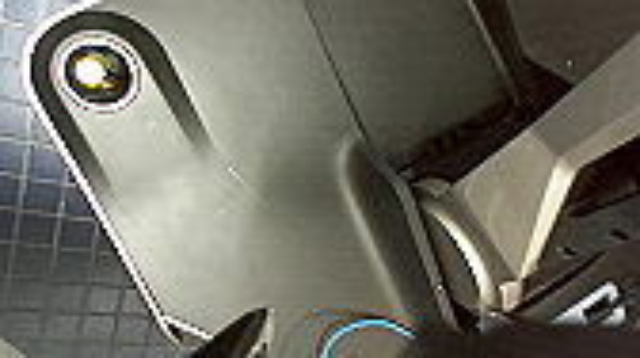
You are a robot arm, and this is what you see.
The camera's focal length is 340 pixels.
1. Tell me the distance from the camera to the point at [299, 253]. In metres, please.
0.311 meters
2. Judging by depth only, is the point at [310, 268] nearer to the viewer than the point at [550, 123]? Answer yes or no.
no
3. If I'm looking through this camera, how far away is the point at [264, 119] in metres?
0.299 meters
